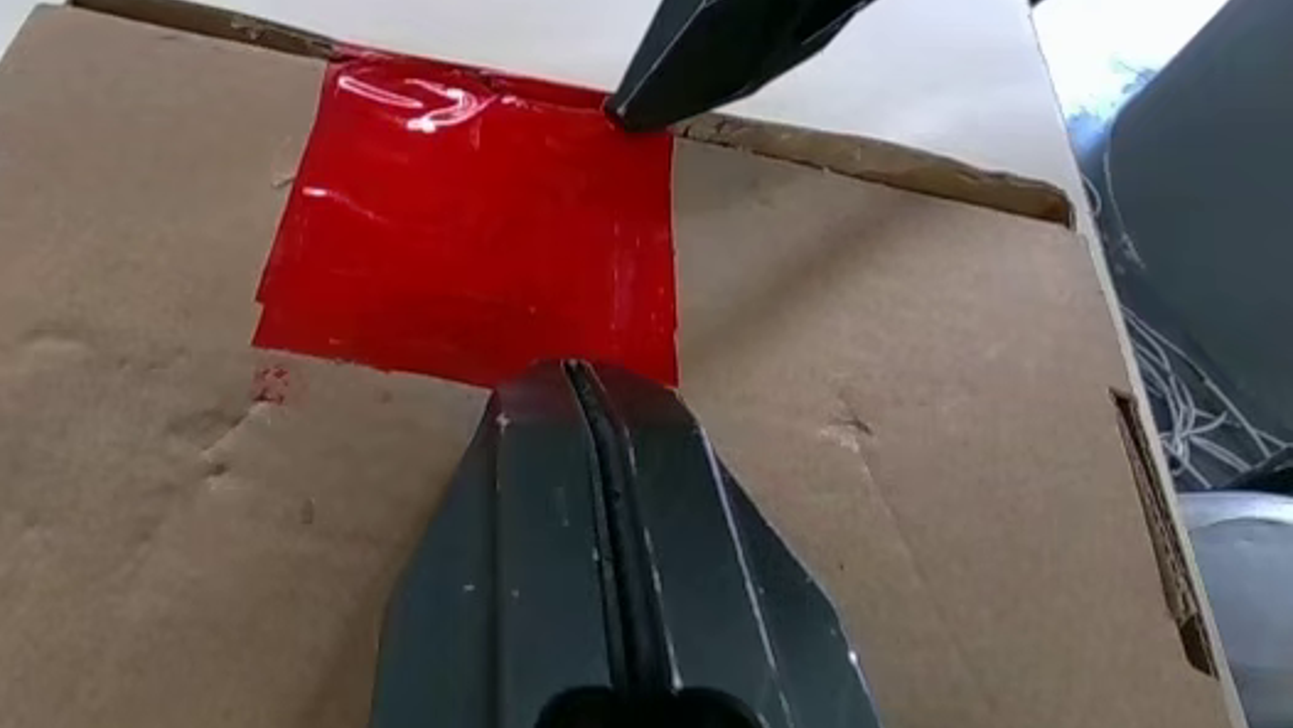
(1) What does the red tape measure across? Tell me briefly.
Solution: About 0.046 metres.
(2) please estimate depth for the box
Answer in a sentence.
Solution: It's roughly 0.087 metres from the lens.
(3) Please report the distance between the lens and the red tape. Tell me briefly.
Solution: 0.115 metres.
